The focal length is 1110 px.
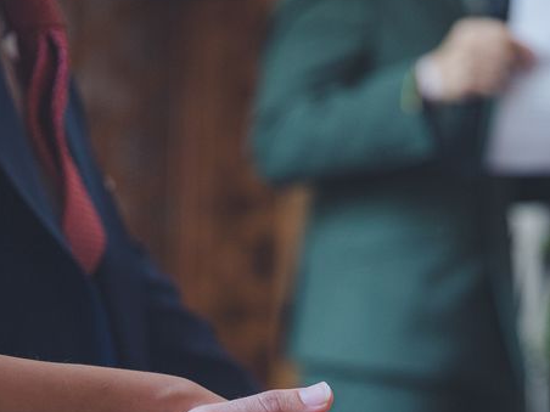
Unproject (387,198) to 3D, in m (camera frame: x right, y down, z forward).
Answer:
(0.16, -0.01, 1.54)

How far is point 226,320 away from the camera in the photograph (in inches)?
143

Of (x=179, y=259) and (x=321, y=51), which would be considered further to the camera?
(x=179, y=259)

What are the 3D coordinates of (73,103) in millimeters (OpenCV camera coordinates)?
(-188, -95, 1029)

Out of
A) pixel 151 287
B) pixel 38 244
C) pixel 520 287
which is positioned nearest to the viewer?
pixel 38 244

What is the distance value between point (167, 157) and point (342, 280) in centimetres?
215

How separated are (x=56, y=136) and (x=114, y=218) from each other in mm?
146

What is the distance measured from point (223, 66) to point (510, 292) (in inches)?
86.9

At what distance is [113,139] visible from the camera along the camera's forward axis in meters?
3.44

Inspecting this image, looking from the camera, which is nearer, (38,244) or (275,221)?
(38,244)

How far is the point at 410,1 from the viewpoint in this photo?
158cm

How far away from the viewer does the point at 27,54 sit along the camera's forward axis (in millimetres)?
852

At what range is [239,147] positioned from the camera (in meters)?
3.65

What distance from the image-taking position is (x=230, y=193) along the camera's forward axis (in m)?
3.65

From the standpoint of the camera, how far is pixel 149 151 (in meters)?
3.57

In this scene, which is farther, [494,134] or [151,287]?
[494,134]

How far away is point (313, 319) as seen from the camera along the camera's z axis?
1.58 metres

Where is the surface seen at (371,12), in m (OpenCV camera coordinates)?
(0.14, -0.27, 1.56)

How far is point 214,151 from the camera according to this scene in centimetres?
365

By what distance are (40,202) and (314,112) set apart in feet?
2.60

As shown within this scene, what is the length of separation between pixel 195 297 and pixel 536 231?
127 cm

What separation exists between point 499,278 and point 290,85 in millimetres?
400

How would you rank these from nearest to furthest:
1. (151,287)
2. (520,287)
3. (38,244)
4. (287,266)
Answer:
(38,244)
(151,287)
(520,287)
(287,266)
